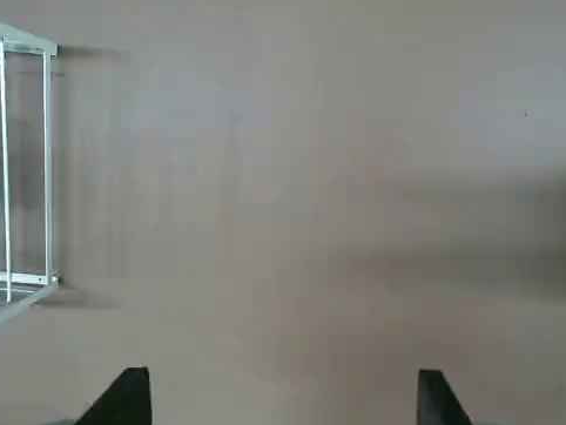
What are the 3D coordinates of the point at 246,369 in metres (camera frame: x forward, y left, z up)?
(0.639, 0.052, -0.221)

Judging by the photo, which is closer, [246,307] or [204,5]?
[204,5]

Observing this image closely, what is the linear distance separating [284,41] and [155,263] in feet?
1.098

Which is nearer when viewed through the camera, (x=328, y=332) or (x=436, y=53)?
(x=436, y=53)

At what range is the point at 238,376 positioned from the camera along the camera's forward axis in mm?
642

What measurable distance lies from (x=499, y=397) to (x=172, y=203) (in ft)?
1.753

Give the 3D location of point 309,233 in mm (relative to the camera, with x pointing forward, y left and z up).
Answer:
(606, -36, -28)

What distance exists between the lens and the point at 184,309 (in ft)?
2.070

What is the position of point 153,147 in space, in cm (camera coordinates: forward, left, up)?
(60.1, 16.6, 8.4)

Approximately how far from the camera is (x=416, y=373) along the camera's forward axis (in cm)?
62.7

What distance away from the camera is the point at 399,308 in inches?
24.17

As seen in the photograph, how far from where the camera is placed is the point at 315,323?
62.4cm

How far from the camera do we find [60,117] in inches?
23.71

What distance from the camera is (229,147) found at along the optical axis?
595 millimetres

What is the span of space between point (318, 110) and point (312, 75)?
0.044 metres

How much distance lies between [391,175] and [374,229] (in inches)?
2.94

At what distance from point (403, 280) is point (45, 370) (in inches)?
20.47

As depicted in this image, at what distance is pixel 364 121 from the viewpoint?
0.581m

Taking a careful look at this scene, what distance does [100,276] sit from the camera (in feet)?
2.070

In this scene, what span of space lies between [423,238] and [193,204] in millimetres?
309

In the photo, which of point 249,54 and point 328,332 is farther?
point 328,332
